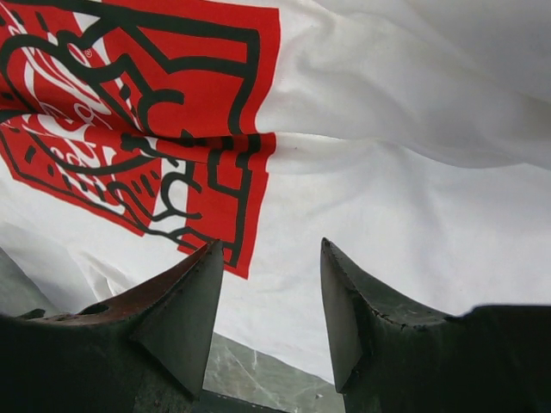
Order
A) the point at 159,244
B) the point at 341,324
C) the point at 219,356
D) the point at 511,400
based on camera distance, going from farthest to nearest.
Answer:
the point at 219,356 → the point at 159,244 → the point at 341,324 → the point at 511,400

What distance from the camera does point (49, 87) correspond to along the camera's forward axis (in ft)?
0.760

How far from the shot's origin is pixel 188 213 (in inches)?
10.41

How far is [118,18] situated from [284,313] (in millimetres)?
251

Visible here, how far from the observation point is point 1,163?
0.323m

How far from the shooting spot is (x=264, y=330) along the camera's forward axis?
1.112 feet

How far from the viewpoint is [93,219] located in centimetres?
32.4

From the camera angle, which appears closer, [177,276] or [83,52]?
[177,276]

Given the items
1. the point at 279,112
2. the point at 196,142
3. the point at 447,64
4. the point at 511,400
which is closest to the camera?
the point at 511,400

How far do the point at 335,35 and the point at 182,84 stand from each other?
8.9cm

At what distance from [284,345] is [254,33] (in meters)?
0.291

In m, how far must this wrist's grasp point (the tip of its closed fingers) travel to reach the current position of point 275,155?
0.069

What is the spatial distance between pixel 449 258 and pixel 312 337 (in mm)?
161

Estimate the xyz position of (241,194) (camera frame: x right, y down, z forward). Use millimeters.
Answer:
(-28, -7, 231)

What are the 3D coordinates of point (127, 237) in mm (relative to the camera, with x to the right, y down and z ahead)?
(-148, 31, 322)

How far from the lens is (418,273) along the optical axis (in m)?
0.218

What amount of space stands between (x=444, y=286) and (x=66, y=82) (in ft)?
0.926

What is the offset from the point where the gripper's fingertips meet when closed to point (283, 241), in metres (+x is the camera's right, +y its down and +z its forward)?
(0.006, 0.008, 0.096)

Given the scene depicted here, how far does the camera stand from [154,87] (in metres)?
0.195

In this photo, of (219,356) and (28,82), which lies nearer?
(28,82)

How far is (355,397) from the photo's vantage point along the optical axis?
78 millimetres

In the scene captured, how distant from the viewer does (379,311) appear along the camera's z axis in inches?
2.81

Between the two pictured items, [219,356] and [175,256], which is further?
[219,356]

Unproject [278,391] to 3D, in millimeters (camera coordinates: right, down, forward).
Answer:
(-5, 235, 424)

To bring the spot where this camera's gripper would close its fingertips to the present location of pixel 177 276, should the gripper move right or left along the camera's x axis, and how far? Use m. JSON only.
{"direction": "left", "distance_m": 0.025}

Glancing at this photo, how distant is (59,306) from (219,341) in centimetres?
31.8

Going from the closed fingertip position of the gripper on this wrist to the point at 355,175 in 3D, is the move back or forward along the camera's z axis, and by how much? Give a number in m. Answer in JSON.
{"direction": "forward", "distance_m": 0.041}
